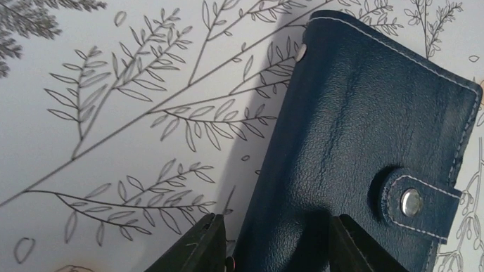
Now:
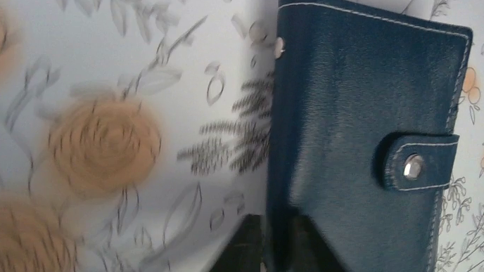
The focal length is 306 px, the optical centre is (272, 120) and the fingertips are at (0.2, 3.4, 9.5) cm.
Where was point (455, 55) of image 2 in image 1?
[464, 106]
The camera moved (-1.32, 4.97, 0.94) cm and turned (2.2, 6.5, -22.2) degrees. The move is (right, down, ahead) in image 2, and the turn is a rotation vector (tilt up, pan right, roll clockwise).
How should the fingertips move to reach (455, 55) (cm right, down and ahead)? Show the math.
Match in image 1: (464, 106)
Lens distortion: small
Without the rotation = (464, 106) rotated by (-2.2, -6.5, 22.2) degrees = (410, 181)
Shift in y = 181 − 55 = 126 px
Pixels from centre = 181 − 120 = 61 px
Depth = (focal length × move down − pixels from centre × move ahead) ÷ shift = (306 × 4.97 − 61 × 0.94) ÷ 126 = (1520.82 − 57.34) ÷ 126 = 1463.48 ÷ 126 = 11.6 cm
Right of the camera = (x − centre x) × depth ÷ focal length = (455 − 272) × 11.6 ÷ 306 = 6.9 cm
Down from the camera = (y − centre y) × depth ÷ focal length = (55 − 120) × 11.6 ÷ 306 = -2.5 cm
From the fingertips = (right, down, depth) − fingertips = (6.9, -2.5, 11.6) − (0.2, 3.4, 9.5) = (6.7, -5.9, 2.1) cm
Between the fingers? no
